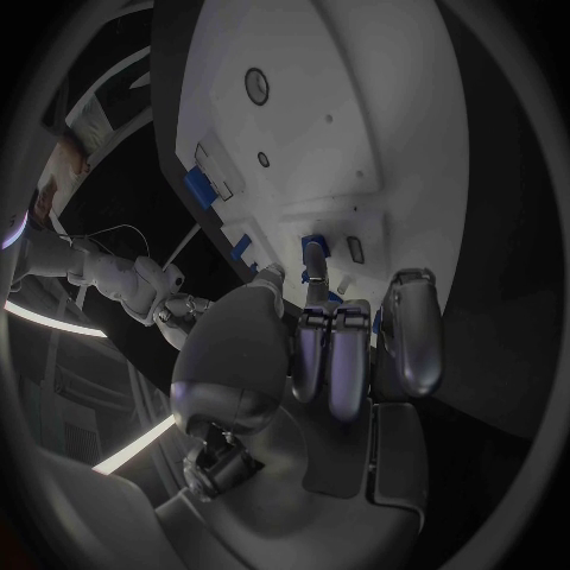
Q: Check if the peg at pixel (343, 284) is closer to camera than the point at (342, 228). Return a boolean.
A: false
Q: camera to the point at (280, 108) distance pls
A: It's roughly 7.9 centimeters from the lens.
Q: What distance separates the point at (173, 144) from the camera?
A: About 23.8 centimeters from the camera.
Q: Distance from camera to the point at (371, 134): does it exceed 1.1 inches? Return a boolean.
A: true
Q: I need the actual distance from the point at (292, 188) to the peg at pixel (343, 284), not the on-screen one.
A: Best guess: 9.7 centimeters.
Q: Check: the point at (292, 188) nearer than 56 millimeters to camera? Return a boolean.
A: false
